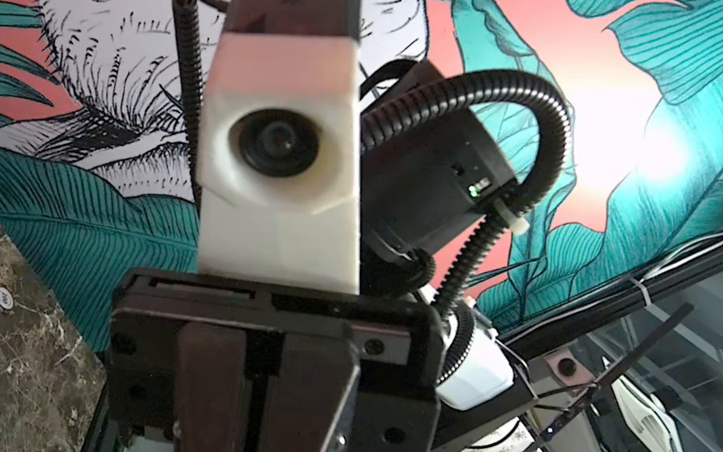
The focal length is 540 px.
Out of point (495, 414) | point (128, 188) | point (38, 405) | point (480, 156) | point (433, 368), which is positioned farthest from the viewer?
point (128, 188)

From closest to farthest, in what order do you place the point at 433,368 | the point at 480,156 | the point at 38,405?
the point at 433,368
the point at 480,156
the point at 38,405

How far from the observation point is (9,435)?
46.8 centimetres

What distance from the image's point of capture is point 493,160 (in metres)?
0.20

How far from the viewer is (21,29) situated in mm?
601

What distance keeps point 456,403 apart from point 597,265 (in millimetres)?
458

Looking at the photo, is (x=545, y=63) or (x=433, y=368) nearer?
(x=433, y=368)

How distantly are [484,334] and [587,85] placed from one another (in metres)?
0.44

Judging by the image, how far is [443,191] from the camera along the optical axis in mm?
202

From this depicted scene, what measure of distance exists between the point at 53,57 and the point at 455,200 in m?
0.62

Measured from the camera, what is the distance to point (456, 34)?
0.71 metres

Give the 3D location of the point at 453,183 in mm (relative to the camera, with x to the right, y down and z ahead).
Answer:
(29, -14, 201)

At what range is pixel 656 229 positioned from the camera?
82.4 centimetres

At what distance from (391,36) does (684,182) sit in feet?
1.32

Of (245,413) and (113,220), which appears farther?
(113,220)

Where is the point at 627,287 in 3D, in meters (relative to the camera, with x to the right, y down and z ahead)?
(0.335, 0.079, 0.837)

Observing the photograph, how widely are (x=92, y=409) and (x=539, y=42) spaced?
0.69 m

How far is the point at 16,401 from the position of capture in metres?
0.50

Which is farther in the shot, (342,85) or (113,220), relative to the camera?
(113,220)

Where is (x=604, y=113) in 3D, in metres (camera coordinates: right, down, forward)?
(0.277, -0.127, 0.761)

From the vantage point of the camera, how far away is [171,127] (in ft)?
2.23

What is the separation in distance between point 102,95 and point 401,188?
0.59 meters

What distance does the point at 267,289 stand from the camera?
14.5 centimetres
